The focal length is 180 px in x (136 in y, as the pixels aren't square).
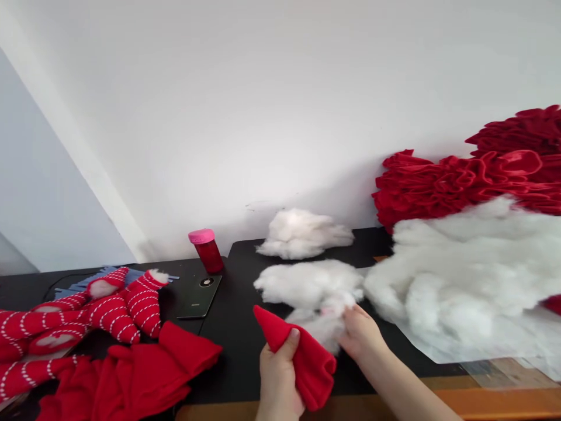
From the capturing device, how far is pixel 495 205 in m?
0.392

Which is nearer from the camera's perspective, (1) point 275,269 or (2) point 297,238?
(1) point 275,269

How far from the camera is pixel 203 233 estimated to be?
531 mm

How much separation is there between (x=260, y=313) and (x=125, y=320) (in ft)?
1.041

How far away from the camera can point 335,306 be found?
0.319 meters

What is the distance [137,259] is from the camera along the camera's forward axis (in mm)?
677

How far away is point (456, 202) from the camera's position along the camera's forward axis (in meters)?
0.453

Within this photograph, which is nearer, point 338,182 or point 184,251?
point 338,182

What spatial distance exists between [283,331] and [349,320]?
0.108 meters

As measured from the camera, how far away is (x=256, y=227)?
743mm

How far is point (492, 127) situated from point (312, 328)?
786 mm

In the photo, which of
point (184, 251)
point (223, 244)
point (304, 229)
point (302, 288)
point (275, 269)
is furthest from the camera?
point (184, 251)

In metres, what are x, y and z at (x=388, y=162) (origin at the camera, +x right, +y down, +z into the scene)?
(0.362, -0.215, 0.665)

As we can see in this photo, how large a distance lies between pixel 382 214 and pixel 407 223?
0.159m

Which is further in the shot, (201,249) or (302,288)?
(201,249)

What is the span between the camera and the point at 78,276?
0.593 meters

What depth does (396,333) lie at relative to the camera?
355 mm

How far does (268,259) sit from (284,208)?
0.887 ft

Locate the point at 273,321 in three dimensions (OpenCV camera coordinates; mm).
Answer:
(-12, 239, 297)

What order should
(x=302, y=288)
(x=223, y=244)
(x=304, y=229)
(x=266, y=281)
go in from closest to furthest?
1. (x=302, y=288)
2. (x=266, y=281)
3. (x=304, y=229)
4. (x=223, y=244)

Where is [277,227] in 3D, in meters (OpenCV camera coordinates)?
(-0.010, 0.073, 0.584)

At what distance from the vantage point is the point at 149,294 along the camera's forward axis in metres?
0.438

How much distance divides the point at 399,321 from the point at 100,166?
103.8cm
